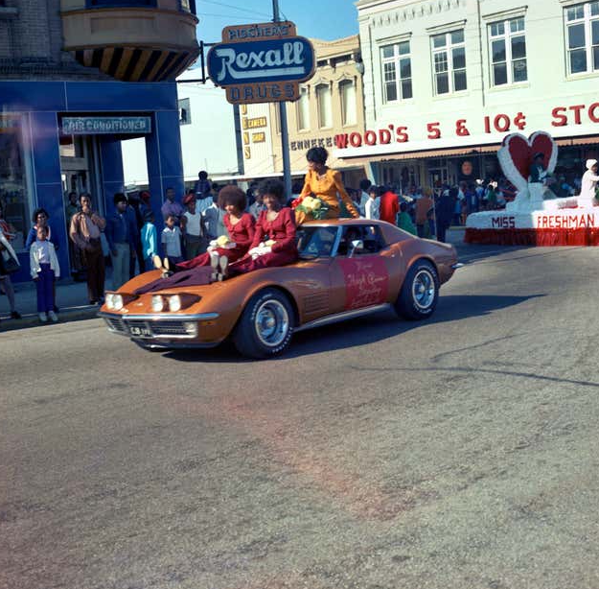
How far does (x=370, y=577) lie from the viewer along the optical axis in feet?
12.3

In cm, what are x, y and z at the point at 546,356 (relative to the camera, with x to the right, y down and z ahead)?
(213, 53, 804)

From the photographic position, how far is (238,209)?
1009 cm

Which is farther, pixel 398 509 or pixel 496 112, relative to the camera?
pixel 496 112

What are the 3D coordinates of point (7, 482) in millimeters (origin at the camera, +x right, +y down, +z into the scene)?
(-1643, 1053, 5237)

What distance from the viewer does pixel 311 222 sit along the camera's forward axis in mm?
10155

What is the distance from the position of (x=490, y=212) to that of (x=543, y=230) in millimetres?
2038

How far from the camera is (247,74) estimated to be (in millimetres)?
20840

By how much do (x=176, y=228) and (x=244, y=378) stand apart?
735cm

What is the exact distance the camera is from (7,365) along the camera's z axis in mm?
9394

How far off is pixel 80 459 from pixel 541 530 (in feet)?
9.20

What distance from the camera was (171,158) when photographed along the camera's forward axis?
19890 millimetres

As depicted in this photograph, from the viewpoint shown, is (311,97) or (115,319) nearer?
(115,319)

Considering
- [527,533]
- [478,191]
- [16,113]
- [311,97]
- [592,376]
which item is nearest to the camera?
[527,533]

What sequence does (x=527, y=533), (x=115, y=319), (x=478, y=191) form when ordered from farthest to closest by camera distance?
(x=478, y=191), (x=115, y=319), (x=527, y=533)

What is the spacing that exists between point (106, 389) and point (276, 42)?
14490 mm

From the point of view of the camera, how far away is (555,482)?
478 centimetres

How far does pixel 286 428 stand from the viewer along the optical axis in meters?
6.10

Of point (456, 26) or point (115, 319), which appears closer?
point (115, 319)

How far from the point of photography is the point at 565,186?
2857 centimetres

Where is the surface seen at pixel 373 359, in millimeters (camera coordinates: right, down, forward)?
(663, 581, 8367)

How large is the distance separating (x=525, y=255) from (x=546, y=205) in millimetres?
3302

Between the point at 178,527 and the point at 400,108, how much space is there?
3552 cm
